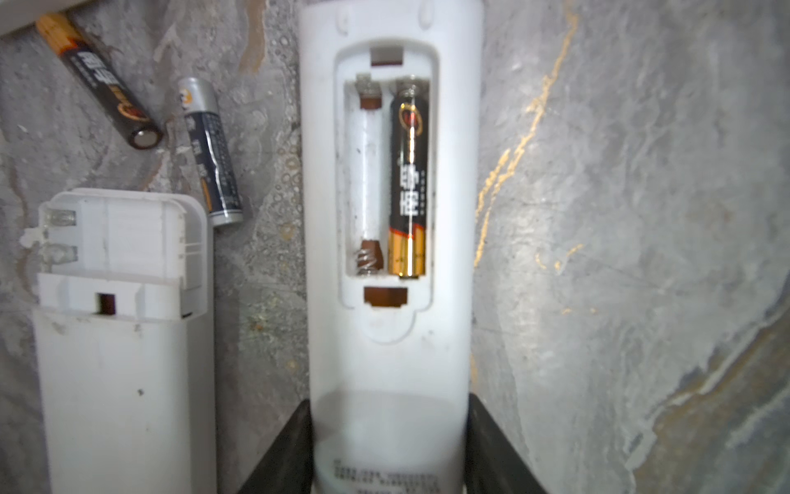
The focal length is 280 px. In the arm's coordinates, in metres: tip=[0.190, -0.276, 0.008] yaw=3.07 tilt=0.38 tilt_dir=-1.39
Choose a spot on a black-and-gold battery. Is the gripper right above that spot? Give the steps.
Black-and-gold battery: at (141, 132)
Spot straight below the gripper: (384, 415)
Gap right in the image ≈ -0.076 m
Gap up in the image ≈ 0.088 m
Image right, in the arm's axes = (cos(yaw), sin(yaw)) = (cos(3.07), sin(3.07)) = (-0.997, 0.072)
Image up, in the arm's axes = (-sin(yaw), cos(yaw)) = (-0.072, -0.997)
Move = gap right × image right + gap up × image up = -0.076 × (-0.997, 0.072) + 0.088 × (-0.072, -0.997) = (0.069, -0.093) m
New position = tip + move = (0.190, -0.276) + (0.069, -0.093) = (0.259, -0.369) m
Distance to move = √(0.069² + (-0.093)²) = 0.116 m
Lined up (within 0.02 m)? 0.116 ≥ 0.02, so no
